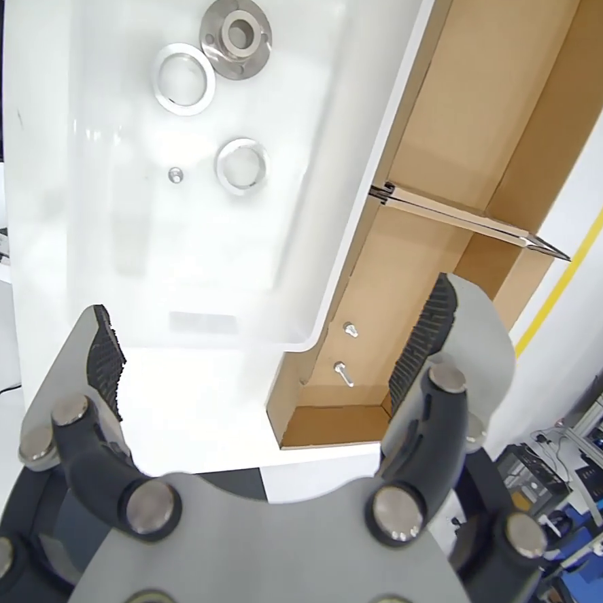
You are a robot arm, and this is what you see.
How much is the width of the flange? [cm]
5.4 centimeters.
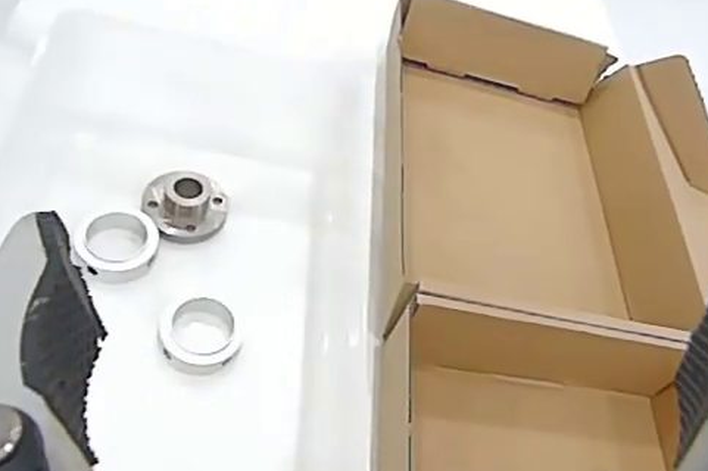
How much is the width of the flanged metal hub? [cm]
5.3 centimeters.
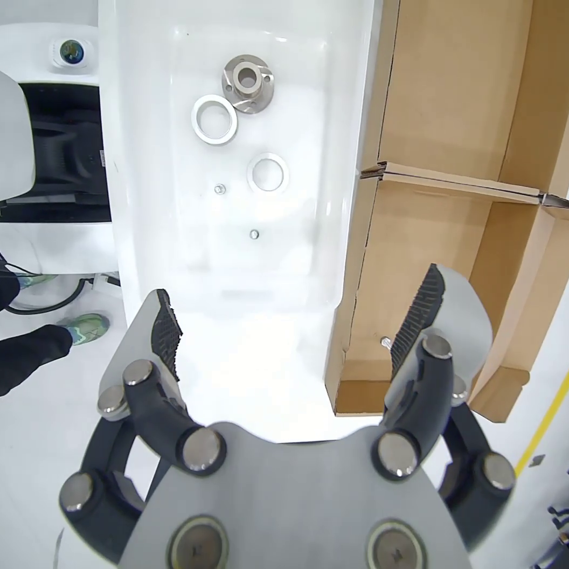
How much is the width of the grey flanged hub? [cm]
5.4 centimeters.
